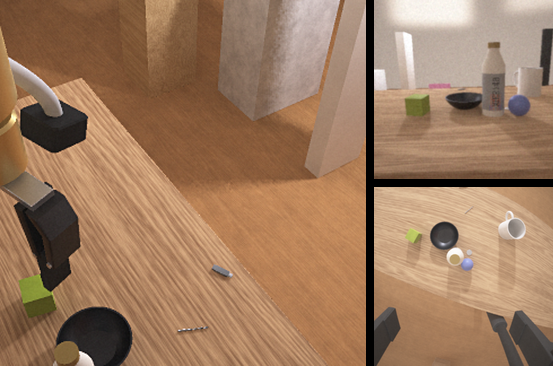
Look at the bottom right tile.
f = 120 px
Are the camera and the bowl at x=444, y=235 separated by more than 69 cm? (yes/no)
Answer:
No
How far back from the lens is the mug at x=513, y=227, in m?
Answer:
0.466 m.
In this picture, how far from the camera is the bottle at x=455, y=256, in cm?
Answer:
Close to 32.1 cm.
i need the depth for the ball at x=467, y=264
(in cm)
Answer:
Estimated at 45.6 cm.
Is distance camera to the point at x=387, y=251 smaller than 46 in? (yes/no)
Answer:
Yes
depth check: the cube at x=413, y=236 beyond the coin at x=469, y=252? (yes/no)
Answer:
No
